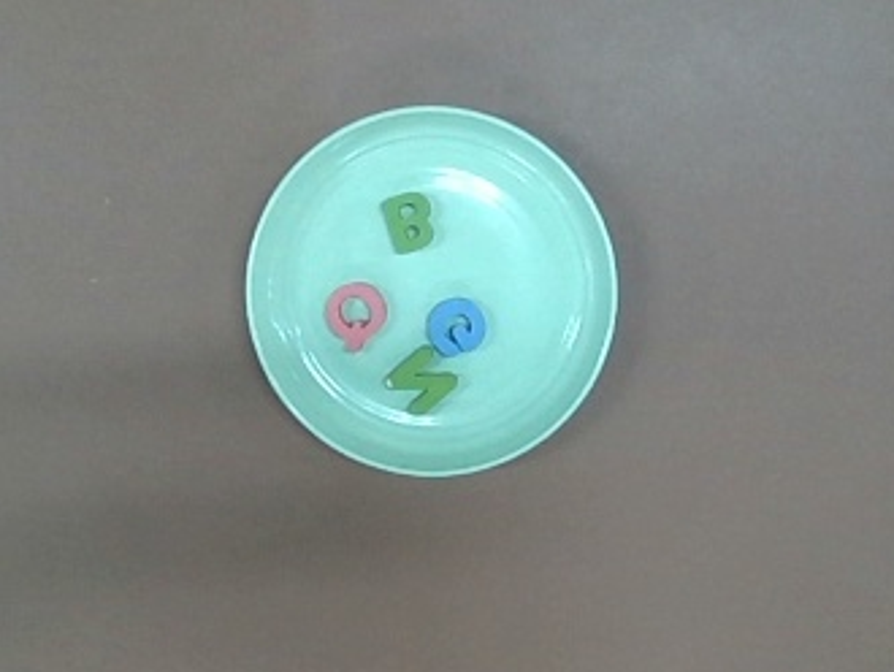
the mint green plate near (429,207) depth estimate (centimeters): 57
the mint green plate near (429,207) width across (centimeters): 20
